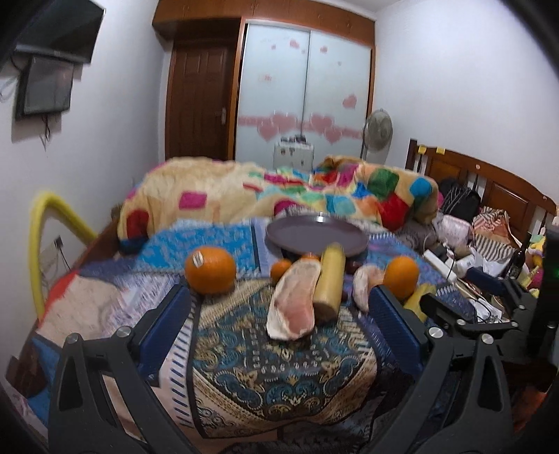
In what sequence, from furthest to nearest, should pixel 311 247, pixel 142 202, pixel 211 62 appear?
pixel 211 62
pixel 142 202
pixel 311 247

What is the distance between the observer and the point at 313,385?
0.149 meters

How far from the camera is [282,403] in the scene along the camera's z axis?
13.7 cm

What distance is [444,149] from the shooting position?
117.5cm

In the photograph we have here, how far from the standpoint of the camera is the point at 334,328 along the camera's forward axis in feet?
0.689

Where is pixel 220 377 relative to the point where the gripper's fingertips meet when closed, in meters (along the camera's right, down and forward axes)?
(-0.051, 0.098, 0.016)

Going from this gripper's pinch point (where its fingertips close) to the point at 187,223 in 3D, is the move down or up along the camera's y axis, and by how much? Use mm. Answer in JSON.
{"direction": "up", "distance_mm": 38}

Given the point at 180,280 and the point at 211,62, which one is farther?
the point at 211,62

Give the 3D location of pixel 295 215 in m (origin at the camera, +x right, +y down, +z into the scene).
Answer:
(0.034, -0.020, 0.476)

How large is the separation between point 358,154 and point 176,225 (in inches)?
89.05

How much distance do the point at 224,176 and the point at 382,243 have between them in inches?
29.96

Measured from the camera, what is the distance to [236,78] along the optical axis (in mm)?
1727

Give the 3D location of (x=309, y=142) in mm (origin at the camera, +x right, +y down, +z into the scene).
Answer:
(310, -874, 2154)

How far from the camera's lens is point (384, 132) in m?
1.709

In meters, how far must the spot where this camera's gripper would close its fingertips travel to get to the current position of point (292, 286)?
0.112

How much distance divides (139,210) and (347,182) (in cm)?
92.2

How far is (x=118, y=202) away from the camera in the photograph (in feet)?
4.871

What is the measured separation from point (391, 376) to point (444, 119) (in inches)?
69.90

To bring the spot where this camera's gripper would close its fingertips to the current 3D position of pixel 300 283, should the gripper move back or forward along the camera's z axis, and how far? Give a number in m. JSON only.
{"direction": "forward", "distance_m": 0.107}

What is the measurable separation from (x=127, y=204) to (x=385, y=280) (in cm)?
79.3

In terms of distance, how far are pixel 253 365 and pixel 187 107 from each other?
288.6 centimetres

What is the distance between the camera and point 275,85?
1855 mm

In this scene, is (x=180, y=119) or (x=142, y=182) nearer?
(x=142, y=182)

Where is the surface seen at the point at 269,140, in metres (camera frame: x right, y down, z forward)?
(-0.109, -0.869, 2.094)

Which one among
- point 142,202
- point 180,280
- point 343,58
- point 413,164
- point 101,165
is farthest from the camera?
point 343,58

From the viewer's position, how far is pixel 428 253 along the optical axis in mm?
676
